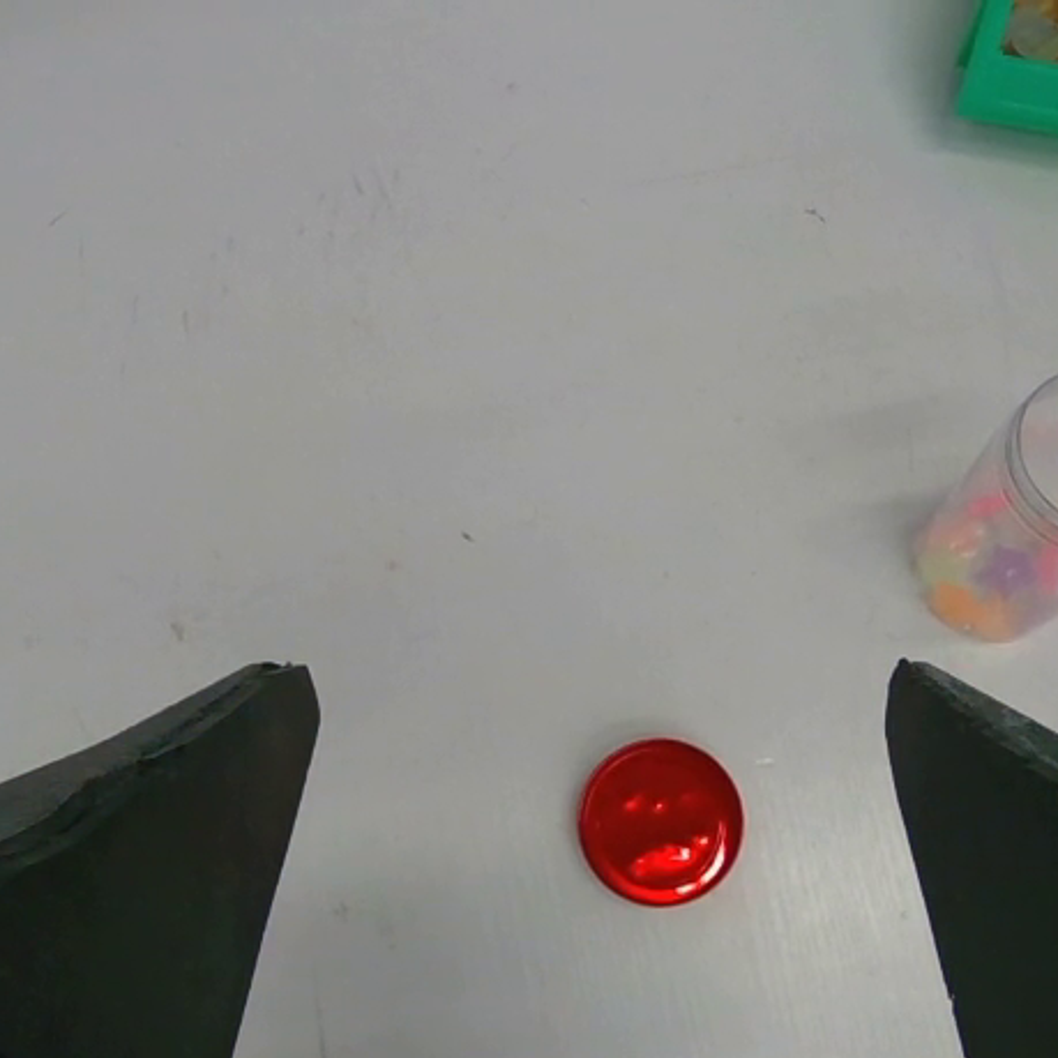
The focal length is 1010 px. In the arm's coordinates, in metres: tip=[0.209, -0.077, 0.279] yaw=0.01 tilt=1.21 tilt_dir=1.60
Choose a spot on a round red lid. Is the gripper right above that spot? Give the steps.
Round red lid: pixel (660, 819)
Where the gripper would land: (626, 822)
Offset right in the picture ≈ 0.014 m
Offset up in the picture ≈ 0.002 m
Picture right, in the arm's axes = (cos(yaw), sin(yaw)) = (cos(0.01), sin(0.01)) = (1.000, 0.010)
Picture up, in the arm's axes = (-sin(yaw), cos(yaw)) = (-0.010, 1.000)
Move = offset right * picture right + offset up * picture up = 0.014 * (1.000, 0.010) + 0.002 * (-0.010, 1.000) = (0.014, 0.002) m
Target = tip + move = (0.209, -0.077) + (0.014, 0.002) = (0.223, -0.075) m
Distance to move = sqrt(0.014^2 + 0.002^2) = 0.014 m
Lined up (within 0.02 m)? 0.014 < 0.02, so yes
